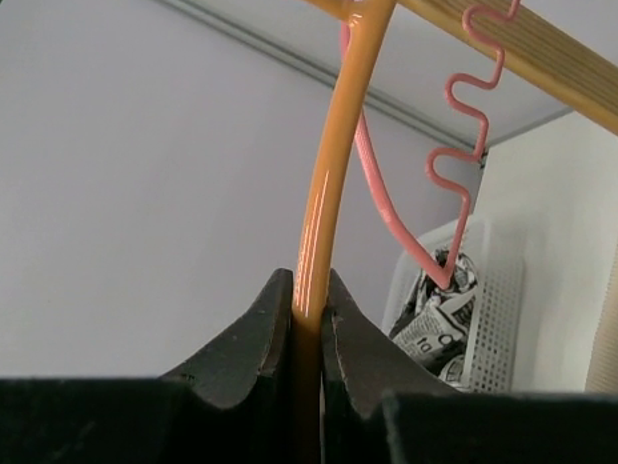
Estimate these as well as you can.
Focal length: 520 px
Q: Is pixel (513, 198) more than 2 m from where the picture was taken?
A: No
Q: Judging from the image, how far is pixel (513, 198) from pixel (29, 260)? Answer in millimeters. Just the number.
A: 810
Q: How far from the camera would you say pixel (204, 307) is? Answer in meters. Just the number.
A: 0.909
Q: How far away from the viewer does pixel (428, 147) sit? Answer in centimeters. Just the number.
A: 108.9
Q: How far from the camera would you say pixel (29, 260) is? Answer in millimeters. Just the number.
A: 834
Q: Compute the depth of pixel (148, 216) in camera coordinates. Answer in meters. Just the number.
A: 0.898
